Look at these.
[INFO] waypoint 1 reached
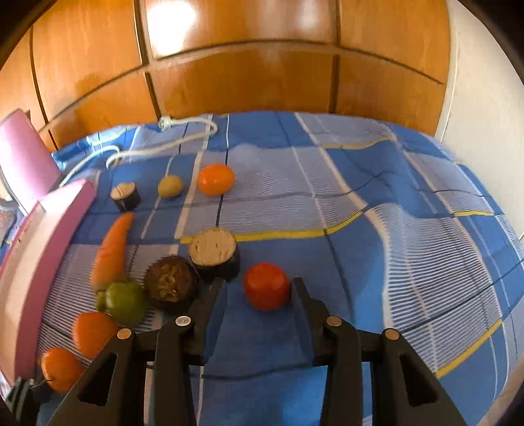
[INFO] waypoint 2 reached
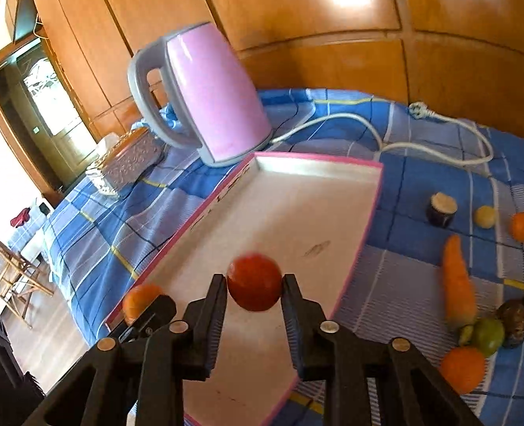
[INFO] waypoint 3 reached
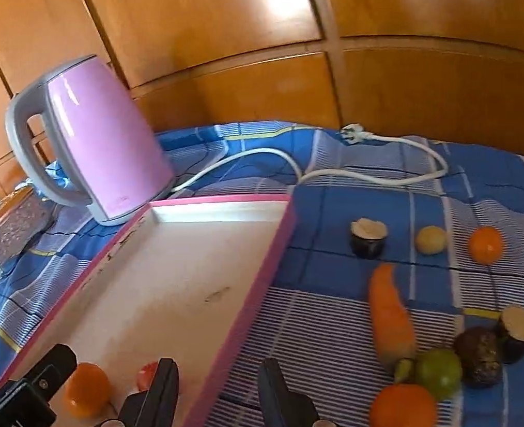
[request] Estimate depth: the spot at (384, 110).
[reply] 45.5 cm
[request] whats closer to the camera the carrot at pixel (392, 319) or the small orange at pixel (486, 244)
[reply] the carrot
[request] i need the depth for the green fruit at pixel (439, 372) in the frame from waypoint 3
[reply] 14.4 cm
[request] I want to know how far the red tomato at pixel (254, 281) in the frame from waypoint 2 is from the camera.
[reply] 10.5 cm
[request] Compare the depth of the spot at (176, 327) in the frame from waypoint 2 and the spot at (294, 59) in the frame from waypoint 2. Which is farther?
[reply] the spot at (294, 59) in the frame from waypoint 2
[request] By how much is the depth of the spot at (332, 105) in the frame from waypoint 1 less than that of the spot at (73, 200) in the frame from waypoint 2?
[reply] 27.7 cm
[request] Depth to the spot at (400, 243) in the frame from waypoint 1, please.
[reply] 14.1 cm
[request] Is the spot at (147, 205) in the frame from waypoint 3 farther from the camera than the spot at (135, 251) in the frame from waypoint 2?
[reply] yes
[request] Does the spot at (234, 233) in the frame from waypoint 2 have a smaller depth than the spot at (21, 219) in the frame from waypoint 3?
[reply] yes
